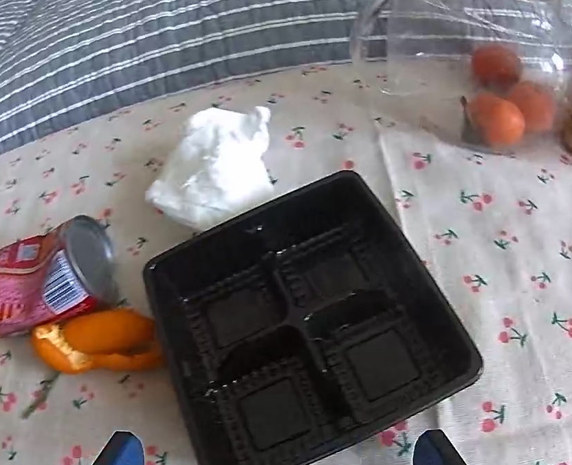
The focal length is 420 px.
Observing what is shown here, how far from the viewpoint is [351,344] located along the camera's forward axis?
185mm

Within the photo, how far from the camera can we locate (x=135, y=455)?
0.314ft

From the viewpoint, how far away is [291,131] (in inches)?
10.93

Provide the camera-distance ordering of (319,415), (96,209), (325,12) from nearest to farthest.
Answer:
(319,415) → (96,209) → (325,12)

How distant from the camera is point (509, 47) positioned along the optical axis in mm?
208

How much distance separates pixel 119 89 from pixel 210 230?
215mm

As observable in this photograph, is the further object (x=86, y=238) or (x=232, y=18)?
(x=232, y=18)

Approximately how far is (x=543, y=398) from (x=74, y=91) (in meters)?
0.406

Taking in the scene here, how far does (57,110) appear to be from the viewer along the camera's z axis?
1.108 feet

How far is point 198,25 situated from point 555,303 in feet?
1.062

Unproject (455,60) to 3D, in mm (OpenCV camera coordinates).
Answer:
(99, -108, 226)

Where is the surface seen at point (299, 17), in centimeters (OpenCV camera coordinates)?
(1.1, -17.6, 31.3)

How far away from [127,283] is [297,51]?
0.220 meters

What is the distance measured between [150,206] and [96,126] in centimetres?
11.8

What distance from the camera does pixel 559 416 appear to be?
0.152 meters

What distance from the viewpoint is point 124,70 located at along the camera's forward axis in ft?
1.077

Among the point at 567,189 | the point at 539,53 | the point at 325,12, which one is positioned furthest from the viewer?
the point at 325,12

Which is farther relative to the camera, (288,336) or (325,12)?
(325,12)

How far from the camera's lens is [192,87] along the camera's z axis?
1.096 feet

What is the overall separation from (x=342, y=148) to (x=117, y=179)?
151 millimetres

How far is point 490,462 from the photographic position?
14.5 cm

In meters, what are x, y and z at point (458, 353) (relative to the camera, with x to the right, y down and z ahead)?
(0.068, 0.045, 0.151)

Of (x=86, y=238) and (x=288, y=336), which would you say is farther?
(x=86, y=238)
